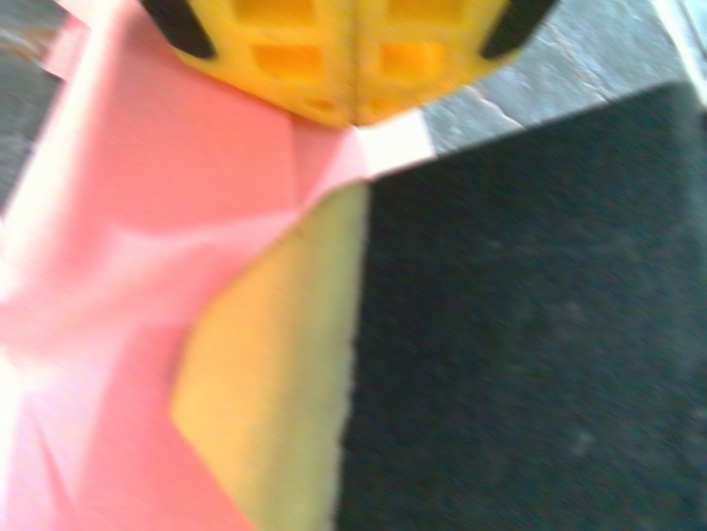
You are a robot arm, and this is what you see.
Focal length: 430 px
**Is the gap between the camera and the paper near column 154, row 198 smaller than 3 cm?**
no

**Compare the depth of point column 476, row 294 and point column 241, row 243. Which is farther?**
That would be point column 241, row 243.

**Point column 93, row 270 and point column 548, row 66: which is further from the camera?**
Point column 548, row 66 is further away.

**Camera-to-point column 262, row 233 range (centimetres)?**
It's about 8.2 cm away.

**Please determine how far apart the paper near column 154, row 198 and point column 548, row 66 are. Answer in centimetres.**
My estimate is 13.1 cm.

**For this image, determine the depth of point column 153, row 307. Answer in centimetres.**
Somewhere near 6.9 cm.

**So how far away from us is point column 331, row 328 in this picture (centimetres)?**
I'd estimate 3.9 cm.

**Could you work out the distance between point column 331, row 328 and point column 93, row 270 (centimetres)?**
Roughly 4.6 cm.

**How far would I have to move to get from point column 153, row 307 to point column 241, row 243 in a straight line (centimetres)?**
Straight line: 1.9 cm.

